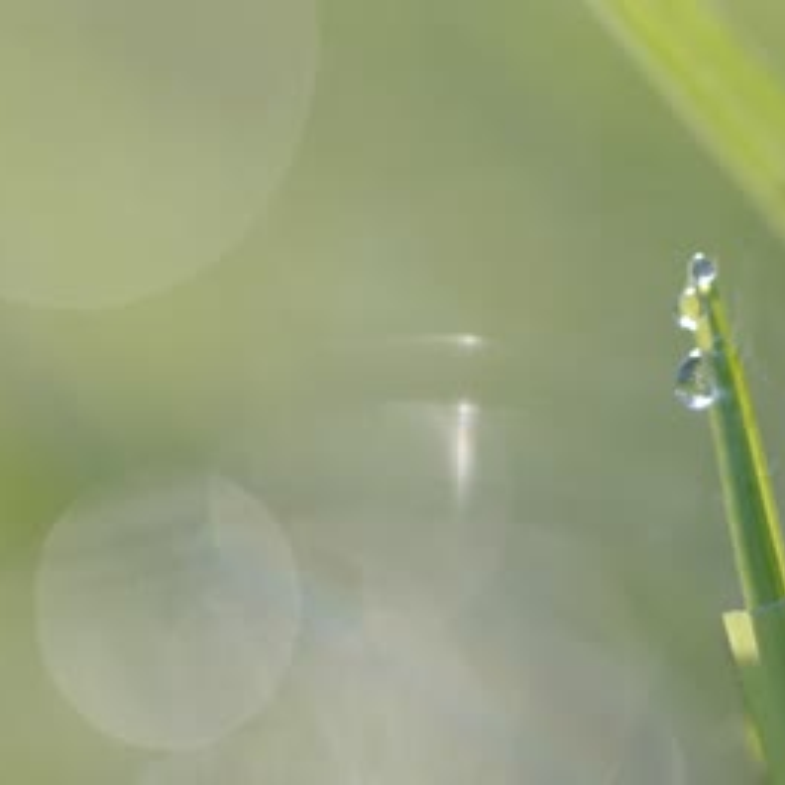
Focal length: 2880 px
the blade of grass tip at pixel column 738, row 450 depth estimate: 13.9 centimetres.
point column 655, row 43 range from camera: 15.5 centimetres.
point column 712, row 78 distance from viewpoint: 15.5 centimetres.
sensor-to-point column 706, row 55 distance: 15.6 centimetres.
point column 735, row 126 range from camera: 15.4 centimetres.
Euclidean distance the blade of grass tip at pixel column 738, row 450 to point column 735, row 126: 2.3 centimetres.
